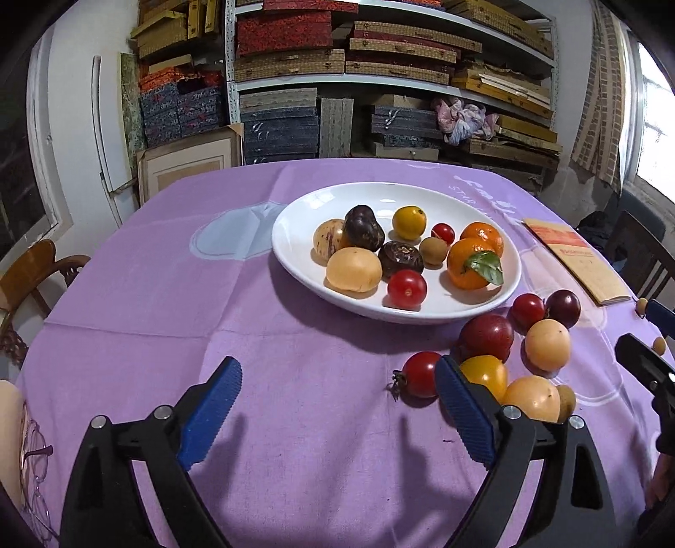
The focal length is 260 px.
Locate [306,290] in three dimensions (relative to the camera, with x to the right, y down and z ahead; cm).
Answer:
(-2.8, 0.2, 22.8)

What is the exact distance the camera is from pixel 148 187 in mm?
1050

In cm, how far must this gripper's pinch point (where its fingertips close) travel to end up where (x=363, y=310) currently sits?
4.3

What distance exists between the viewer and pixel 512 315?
20.1 cm

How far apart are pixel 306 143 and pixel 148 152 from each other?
34.28 inches

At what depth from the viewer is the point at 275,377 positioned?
6.41 inches

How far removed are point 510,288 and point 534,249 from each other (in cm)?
19.1

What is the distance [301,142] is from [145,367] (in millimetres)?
1279

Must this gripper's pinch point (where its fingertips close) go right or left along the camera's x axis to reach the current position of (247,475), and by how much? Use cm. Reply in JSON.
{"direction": "left", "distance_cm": 5.1}

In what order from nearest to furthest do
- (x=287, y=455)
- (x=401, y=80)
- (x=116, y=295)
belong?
(x=287, y=455) → (x=116, y=295) → (x=401, y=80)

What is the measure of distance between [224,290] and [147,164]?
4.468ft

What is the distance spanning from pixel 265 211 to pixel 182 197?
0.252 meters

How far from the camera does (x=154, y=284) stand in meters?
0.237

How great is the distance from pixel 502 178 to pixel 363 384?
2.420 ft

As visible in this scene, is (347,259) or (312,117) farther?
(312,117)

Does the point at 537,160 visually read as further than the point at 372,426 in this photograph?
Yes

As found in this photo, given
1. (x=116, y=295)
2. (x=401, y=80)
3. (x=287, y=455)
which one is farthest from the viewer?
(x=401, y=80)

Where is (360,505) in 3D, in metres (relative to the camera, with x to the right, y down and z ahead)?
(0.011, 0.115, 0.101)

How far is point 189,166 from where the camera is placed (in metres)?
1.043

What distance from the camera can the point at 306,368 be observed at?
0.557 feet

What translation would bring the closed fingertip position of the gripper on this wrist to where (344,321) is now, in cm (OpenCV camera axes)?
(0.4, -0.8, 7.1)

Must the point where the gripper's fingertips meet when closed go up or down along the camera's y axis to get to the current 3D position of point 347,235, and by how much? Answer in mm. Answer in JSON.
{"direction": "up", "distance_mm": 78}

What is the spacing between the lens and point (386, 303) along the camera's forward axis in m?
0.205

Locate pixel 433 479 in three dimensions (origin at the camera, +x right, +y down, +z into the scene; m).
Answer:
(0.053, 0.108, 0.110)

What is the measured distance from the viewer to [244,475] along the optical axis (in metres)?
0.111

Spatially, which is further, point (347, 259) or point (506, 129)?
point (506, 129)

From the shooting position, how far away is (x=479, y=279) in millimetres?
190
